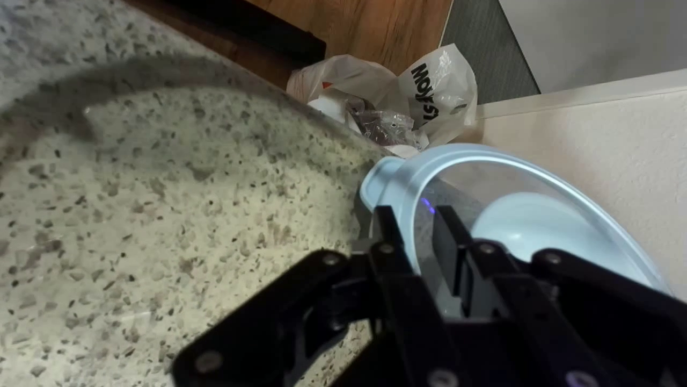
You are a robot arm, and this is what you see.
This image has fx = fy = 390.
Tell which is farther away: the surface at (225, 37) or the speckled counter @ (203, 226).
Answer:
surface at (225, 37)
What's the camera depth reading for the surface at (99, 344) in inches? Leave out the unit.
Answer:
5.8
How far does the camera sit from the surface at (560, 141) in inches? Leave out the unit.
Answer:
31.0
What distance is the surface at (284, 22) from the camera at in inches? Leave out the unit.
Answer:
39.5
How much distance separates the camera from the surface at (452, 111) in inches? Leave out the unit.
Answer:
37.4
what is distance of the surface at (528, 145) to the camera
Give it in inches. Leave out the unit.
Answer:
33.2
